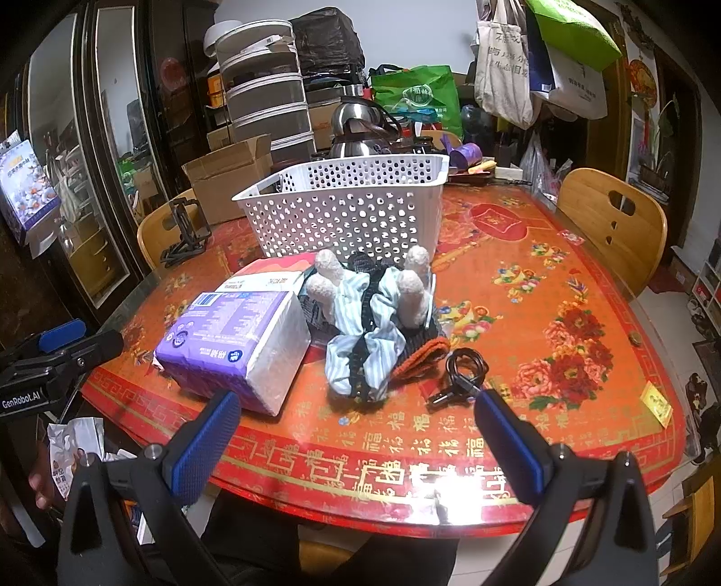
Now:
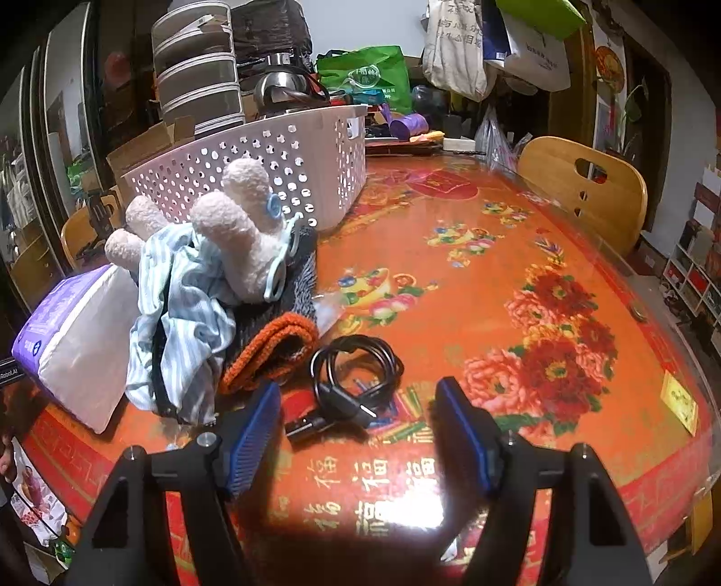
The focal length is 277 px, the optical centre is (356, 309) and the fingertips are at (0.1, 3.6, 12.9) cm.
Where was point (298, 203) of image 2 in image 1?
[406, 247]
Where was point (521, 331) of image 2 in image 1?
[552, 348]
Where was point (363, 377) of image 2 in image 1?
[464, 371]
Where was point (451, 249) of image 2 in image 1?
[510, 287]
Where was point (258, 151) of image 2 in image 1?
[381, 206]
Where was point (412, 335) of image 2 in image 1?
[489, 348]
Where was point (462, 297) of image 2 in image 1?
[517, 325]
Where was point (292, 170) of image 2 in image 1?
[406, 224]
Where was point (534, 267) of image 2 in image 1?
[564, 303]
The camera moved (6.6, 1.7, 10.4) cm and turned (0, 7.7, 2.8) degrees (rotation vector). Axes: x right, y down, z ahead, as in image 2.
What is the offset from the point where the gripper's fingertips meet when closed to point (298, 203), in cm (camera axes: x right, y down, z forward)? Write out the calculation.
In image 1: (406, 247)
Lens distortion: too large to triangulate
Depth ~ 23.8 cm
Right of the camera ~ -5.4 cm
Down from the camera ~ -9.8 cm
Offset = (right, down, depth) - fingertips = (-5.4, -9.8, 23.8) - (0.1, 3.6, 12.9) = (-5.5, -13.4, 10.9) cm
Would the fingertips close on that exact spot? no
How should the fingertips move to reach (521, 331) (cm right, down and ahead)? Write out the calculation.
In image 1: (552, 348)
Lens distortion: too large to triangulate
Depth ~ 15.4 cm
Right of the camera ~ 10.5 cm
Down from the camera ~ 1.4 cm
Offset = (right, down, depth) - fingertips = (10.5, 1.4, 15.4) - (0.1, 3.6, 12.9) = (10.4, -2.2, 2.5) cm
Would the fingertips close on that exact spot? no
